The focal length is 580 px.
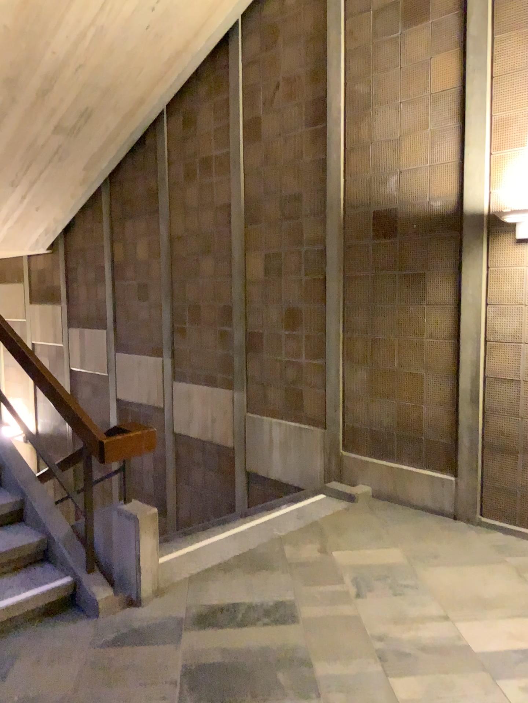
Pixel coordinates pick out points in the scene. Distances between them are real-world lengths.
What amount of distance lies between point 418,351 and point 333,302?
87 cm

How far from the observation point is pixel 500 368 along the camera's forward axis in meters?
4.04

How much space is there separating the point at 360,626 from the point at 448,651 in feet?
1.41

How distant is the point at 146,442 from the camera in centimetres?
319

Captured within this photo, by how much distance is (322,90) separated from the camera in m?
4.93

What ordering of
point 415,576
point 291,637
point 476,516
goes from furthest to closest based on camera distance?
point 476,516 → point 415,576 → point 291,637

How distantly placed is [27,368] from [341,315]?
103 inches

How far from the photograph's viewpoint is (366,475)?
16.1ft

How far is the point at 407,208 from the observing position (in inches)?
175

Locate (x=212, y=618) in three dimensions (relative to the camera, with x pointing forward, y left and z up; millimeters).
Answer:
(3012, 263, -1414)

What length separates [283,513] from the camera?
14.5 ft

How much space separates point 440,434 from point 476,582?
1261mm

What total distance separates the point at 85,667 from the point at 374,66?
14.5ft

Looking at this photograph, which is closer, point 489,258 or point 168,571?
point 168,571

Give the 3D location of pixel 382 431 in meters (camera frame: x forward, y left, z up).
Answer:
(4.76, -0.97, -0.71)

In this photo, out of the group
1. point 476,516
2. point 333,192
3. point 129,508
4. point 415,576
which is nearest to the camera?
point 129,508

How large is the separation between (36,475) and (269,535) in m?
1.61

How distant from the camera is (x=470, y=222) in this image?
4.10m

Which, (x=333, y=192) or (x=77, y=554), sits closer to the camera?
(x=77, y=554)

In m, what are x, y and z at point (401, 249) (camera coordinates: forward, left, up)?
(4.52, -1.07, 0.73)

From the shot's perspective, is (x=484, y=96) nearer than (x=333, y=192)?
Yes

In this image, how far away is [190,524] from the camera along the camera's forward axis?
4.95m

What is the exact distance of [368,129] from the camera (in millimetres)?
4637
